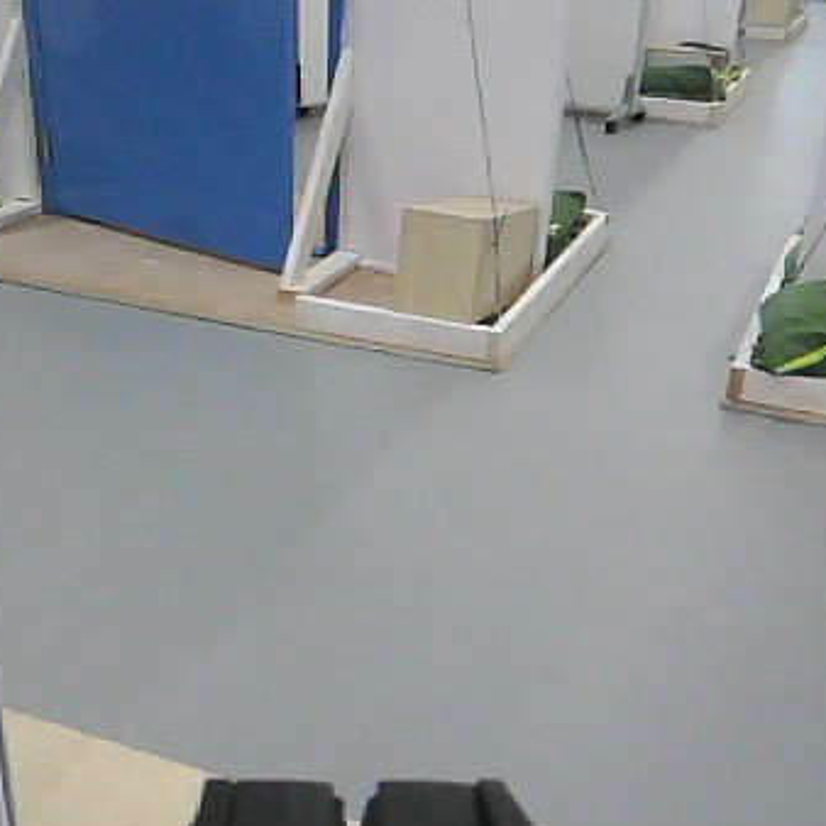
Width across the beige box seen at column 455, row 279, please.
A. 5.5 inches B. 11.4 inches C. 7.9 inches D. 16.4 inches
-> B
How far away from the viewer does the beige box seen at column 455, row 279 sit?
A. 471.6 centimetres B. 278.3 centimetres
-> B
